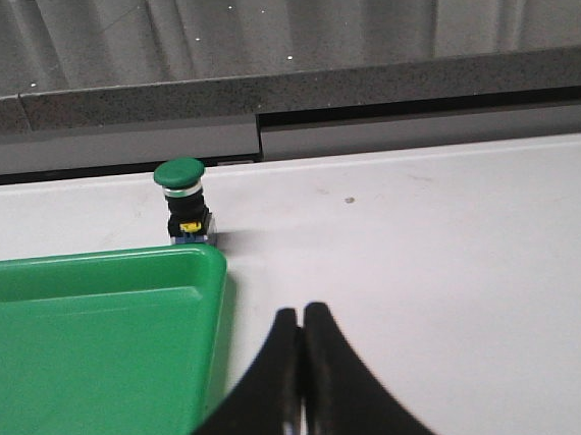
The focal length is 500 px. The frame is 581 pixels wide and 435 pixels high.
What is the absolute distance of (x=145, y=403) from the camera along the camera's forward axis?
29.9cm

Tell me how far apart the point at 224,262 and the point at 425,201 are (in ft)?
0.64

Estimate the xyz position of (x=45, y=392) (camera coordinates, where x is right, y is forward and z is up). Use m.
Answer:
(-0.149, 0.313, -0.107)

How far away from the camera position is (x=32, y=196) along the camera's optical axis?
528mm

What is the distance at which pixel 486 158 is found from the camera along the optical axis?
19.94 inches

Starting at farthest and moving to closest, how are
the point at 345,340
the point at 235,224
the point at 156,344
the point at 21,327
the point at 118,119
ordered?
the point at 118,119 > the point at 235,224 > the point at 21,327 > the point at 156,344 > the point at 345,340

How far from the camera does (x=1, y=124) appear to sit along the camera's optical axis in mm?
507

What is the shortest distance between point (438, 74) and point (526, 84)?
8.8 centimetres

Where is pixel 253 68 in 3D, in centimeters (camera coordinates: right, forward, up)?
(-3.7, 50.2, 14.9)

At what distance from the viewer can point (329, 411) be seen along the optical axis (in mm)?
73

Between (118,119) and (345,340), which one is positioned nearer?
(345,340)

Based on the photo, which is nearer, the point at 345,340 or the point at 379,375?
the point at 345,340

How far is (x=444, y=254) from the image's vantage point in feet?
1.27

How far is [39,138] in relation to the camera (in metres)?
0.53

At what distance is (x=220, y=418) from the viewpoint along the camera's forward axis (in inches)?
2.83

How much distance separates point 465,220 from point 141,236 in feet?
0.92

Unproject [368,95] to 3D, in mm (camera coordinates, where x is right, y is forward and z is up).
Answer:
(77, 494, 121)

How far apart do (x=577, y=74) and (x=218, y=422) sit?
0.53 meters

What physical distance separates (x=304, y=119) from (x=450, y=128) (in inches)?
6.21

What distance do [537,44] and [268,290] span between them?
35.8 cm

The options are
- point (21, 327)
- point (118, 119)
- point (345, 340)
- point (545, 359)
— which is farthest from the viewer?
point (118, 119)

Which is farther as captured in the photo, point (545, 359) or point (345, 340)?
point (545, 359)

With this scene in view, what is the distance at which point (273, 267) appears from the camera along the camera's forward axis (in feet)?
1.30
